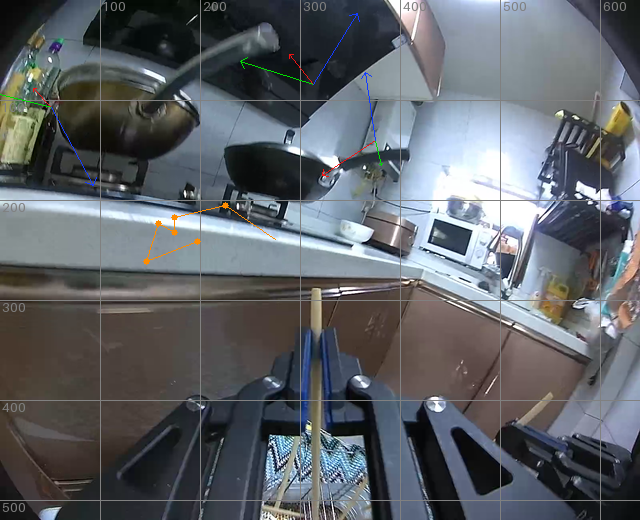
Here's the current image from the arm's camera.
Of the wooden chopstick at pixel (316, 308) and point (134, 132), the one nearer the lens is the wooden chopstick at pixel (316, 308).
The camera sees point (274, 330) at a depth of 13.7 inches.
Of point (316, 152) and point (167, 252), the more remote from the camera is point (316, 152).
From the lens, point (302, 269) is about 13.3 inches away.
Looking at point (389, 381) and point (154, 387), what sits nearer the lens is point (154, 387).
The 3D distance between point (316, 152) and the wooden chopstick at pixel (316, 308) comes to 42.8 inches.
